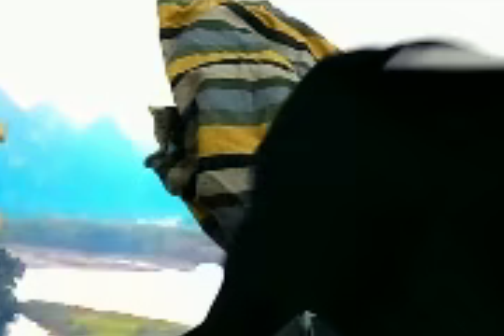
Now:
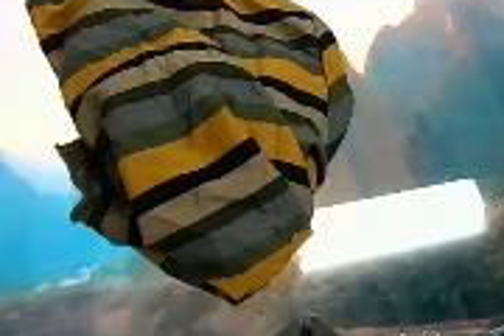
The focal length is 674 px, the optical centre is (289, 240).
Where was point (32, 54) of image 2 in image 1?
[146, 37]
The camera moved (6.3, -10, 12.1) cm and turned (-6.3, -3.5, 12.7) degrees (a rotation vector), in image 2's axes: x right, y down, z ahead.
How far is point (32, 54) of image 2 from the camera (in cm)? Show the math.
Same point in image 1: (146, 37)
Lens distortion: small
Without the rotation = (146, 37) rotated by (6.3, 3.5, -12.7) degrees = (134, -10)
Shift in x = 134 - 32 = 102 px
Pixels from centre = 134 - 289 = -155 px
Depth = (focal length · move right - pixels from centre · move ahead) / shift = (674 · 6.3 - (-155) · 12.1) / 102 = (4246.2 - (-1875.5)) / 102 = 6121.7 / 102 = 60.0 cm
